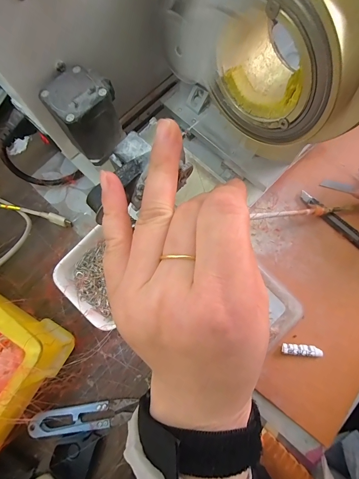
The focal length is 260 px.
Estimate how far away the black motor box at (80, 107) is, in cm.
21.8
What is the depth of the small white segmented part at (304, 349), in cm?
23.7
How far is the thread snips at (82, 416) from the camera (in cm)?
22.9
